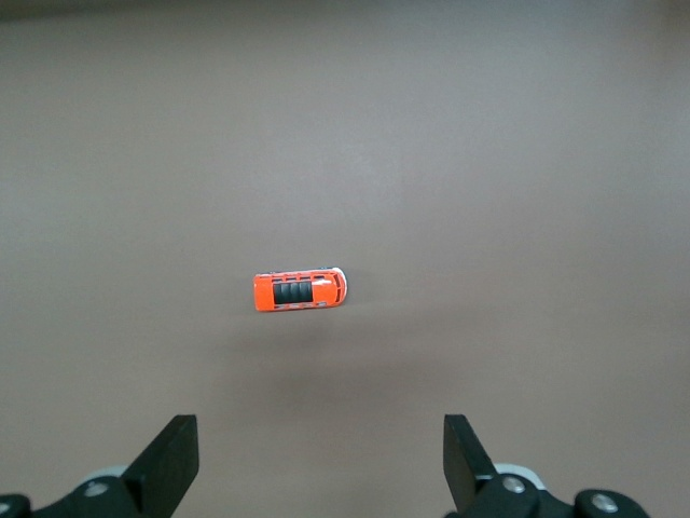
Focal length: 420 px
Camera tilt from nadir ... 5 degrees
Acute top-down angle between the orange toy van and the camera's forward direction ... 82 degrees
